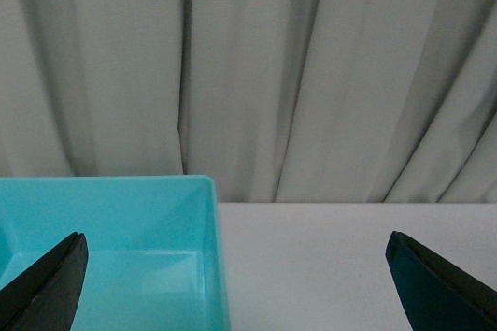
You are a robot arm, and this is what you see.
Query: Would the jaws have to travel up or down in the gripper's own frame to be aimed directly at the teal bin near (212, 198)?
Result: Down
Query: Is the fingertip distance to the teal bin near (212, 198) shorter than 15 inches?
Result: Yes
